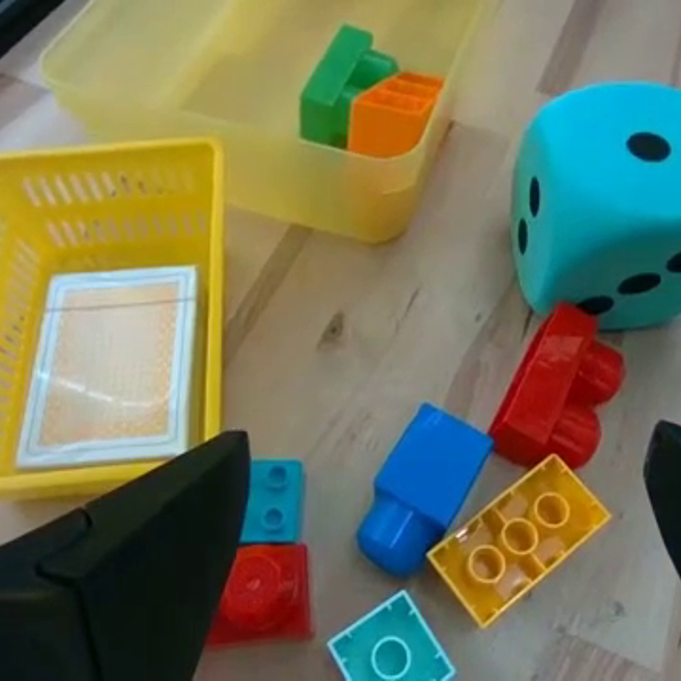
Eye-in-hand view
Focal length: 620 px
Q: Would moving the teal die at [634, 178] left or right bring it to the horizontal centre of the image?
A: left
Q: Does the yellow brick at [528, 530] fall outside a 10 inches radius around the gripper's fingertips?
A: nope
Q: Find the teal die in the image. Is the blue brick at [384, 649] to the right or left of it?
A: left
Q: Which way, up or down in the image, would the teal die have to slide to end up at the blue brick at [384, 649]?
A: down
